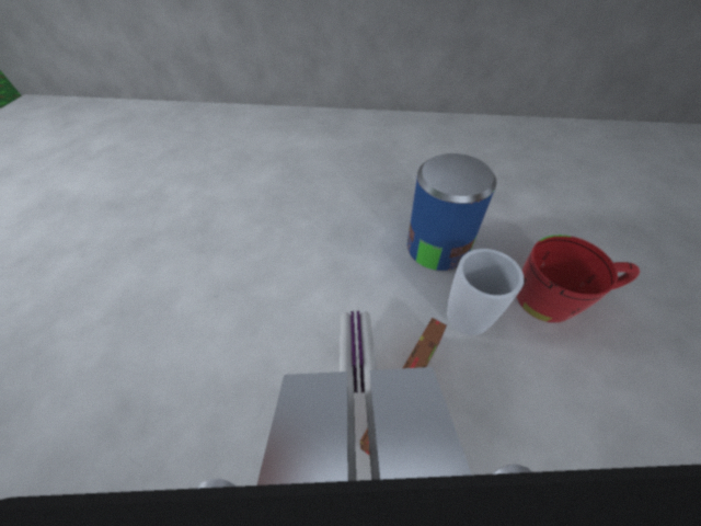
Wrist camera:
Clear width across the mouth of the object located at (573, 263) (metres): 0.068 m
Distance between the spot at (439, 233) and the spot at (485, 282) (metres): 0.065 m
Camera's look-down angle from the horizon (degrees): 52 degrees
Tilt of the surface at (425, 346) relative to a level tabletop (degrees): 1 degree
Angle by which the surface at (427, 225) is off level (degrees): 90 degrees
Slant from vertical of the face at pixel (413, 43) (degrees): 0 degrees
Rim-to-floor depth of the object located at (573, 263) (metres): 0.059 m
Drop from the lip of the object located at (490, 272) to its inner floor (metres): 0.070 m
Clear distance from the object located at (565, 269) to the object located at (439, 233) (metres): 0.053 m
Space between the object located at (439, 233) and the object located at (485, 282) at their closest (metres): 0.031 m
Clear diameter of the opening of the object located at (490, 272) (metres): 0.046 m
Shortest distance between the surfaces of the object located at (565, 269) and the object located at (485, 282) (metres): 0.026 m
